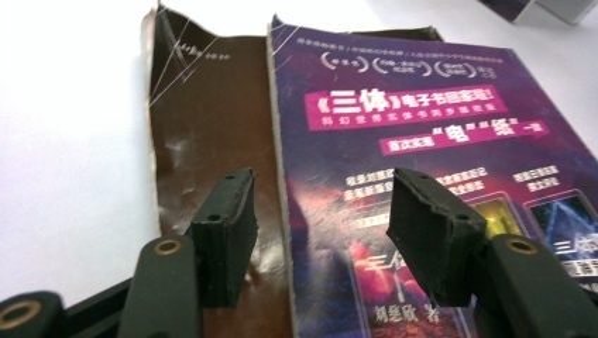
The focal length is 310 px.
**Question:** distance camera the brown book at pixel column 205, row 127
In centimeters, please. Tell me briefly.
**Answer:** It's about 15.2 centimeters away.

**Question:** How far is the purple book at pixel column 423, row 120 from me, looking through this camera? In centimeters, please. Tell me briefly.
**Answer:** Around 16.9 centimeters.

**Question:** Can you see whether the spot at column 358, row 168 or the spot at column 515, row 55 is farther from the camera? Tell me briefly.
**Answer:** The spot at column 515, row 55, by depth.

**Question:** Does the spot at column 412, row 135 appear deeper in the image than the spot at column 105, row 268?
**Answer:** yes

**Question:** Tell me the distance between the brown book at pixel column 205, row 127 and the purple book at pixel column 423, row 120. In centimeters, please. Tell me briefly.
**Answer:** About 11.7 centimeters.

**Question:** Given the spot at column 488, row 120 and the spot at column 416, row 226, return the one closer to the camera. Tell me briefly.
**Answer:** It's the spot at column 416, row 226.

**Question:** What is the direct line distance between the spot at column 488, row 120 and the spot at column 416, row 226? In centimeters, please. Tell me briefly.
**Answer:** My estimate is 13.0 centimeters.

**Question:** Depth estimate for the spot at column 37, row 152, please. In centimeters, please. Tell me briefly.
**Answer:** Around 13.8 centimeters.

